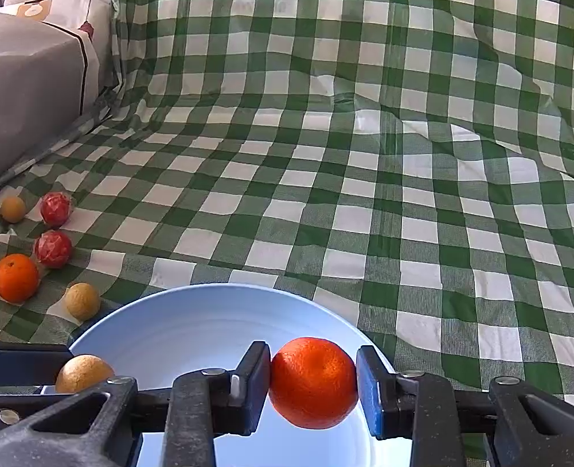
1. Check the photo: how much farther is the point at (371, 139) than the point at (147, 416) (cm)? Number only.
40.7
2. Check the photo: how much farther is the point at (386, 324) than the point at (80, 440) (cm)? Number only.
23.1
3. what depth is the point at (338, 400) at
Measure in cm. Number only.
11.8
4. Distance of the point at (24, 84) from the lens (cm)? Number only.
40.6
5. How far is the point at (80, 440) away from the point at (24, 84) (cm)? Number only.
48.1
